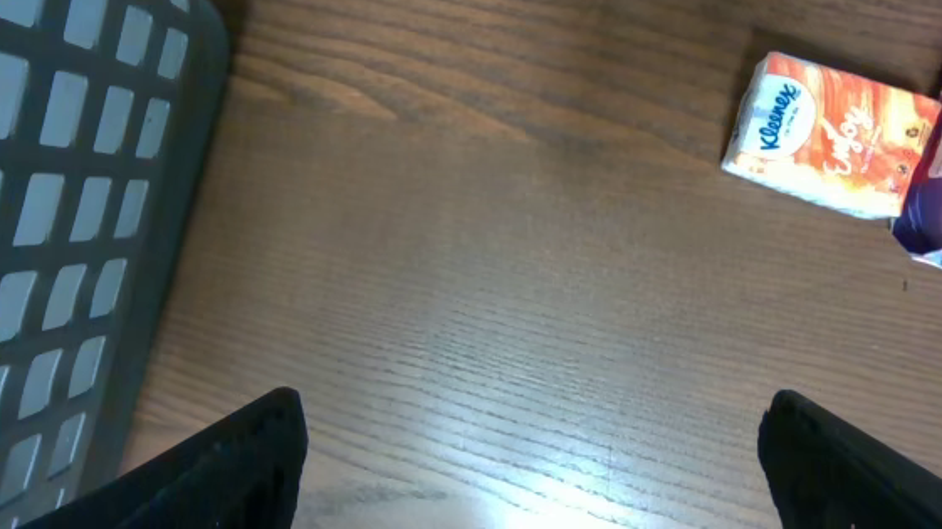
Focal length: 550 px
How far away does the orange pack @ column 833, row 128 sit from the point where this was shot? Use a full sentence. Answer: From the viewpoint of this photo, the orange pack @ column 833, row 128 is 22.9 centimeters away.
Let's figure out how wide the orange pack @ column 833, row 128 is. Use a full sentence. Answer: The span of the orange pack @ column 833, row 128 from edge to edge is 7.6 centimeters.
